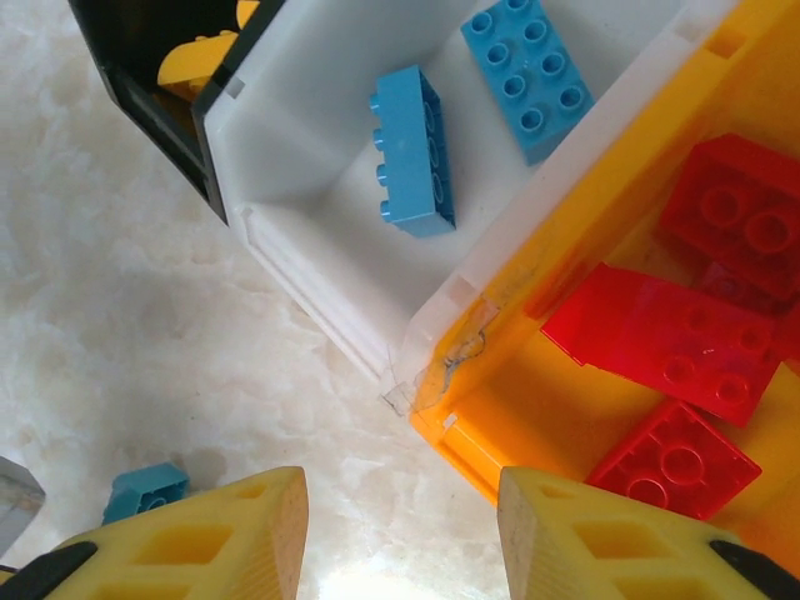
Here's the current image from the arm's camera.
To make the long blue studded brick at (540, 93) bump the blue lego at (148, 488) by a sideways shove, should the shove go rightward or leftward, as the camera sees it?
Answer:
leftward
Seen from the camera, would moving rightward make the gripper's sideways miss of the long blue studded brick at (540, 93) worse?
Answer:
no
